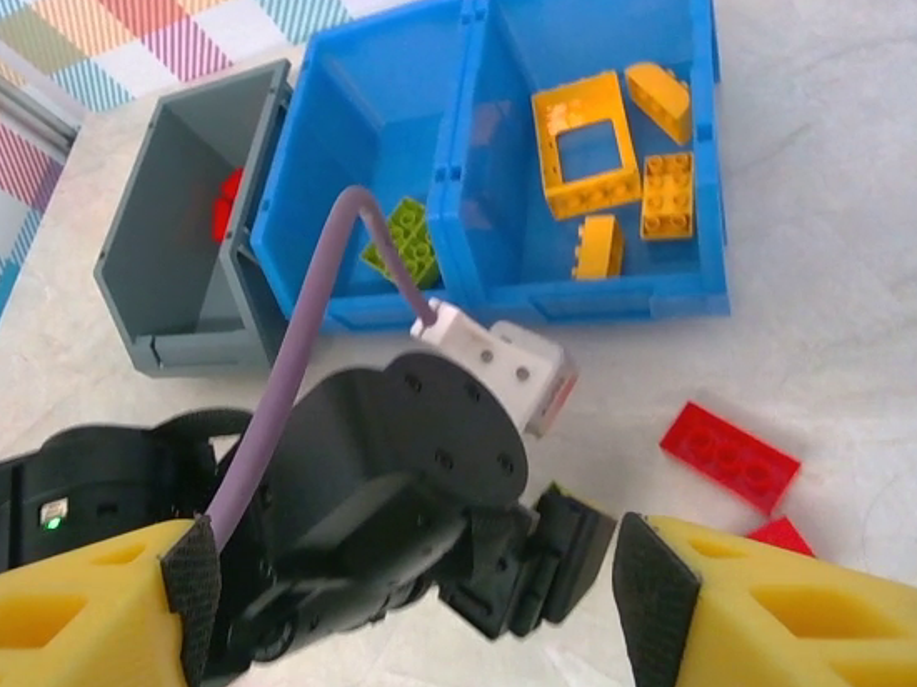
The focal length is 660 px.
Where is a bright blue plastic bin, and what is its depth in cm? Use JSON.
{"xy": [606, 9], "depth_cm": 46.3}
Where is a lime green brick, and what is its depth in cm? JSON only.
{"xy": [405, 222], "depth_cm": 52.6}
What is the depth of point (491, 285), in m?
0.43
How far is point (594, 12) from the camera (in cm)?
46.7
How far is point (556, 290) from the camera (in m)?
0.40
